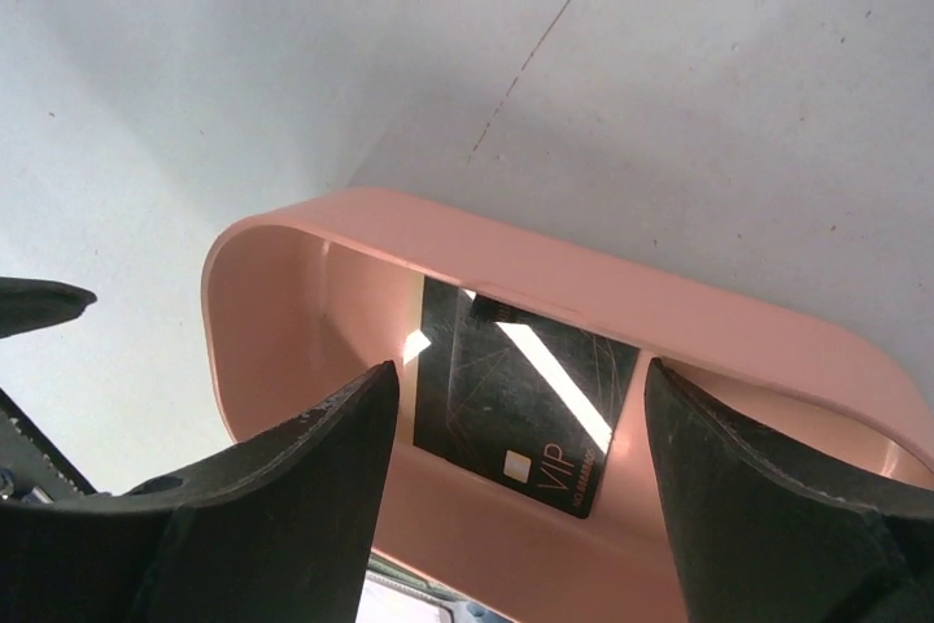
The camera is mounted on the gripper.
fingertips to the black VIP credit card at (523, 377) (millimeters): 18
